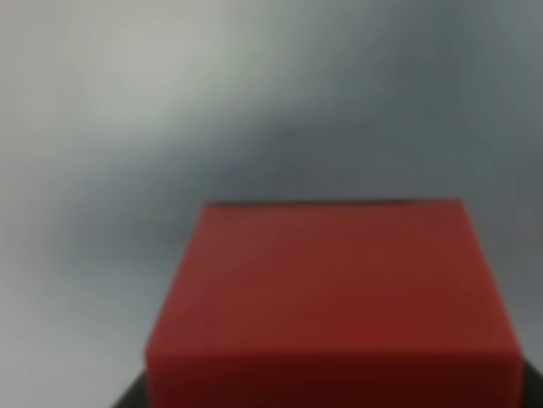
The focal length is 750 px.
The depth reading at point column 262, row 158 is 148 millimetres.
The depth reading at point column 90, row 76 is 145 millimetres.
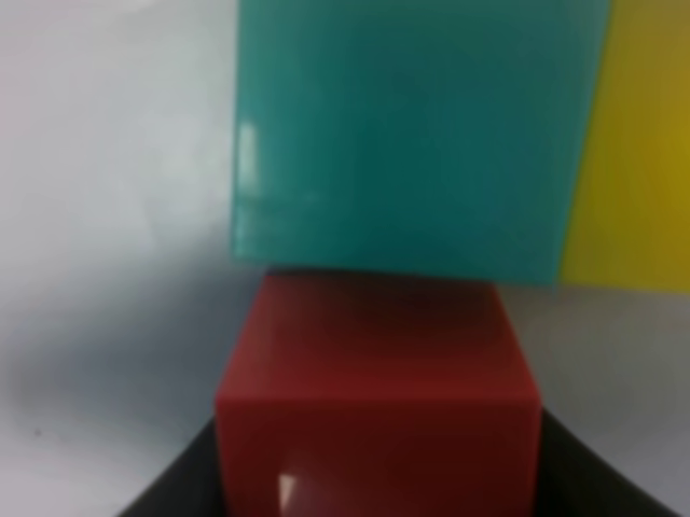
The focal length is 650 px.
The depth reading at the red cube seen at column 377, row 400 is 93 millimetres.
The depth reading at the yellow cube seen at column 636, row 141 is 94 millimetres.
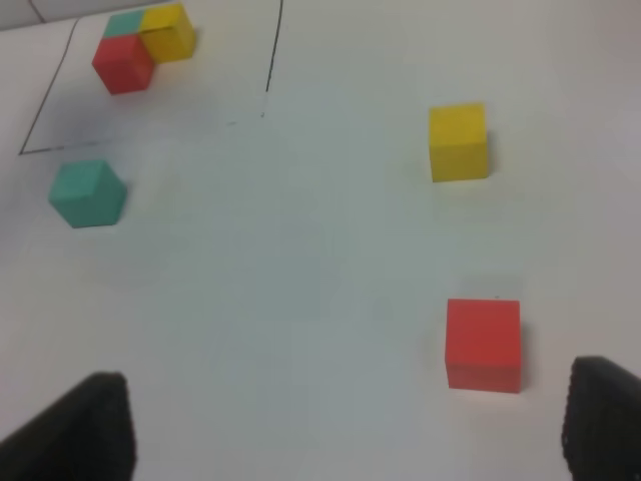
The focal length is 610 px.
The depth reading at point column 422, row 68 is 500 millimetres.
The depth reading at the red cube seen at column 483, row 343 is 312 millimetres.
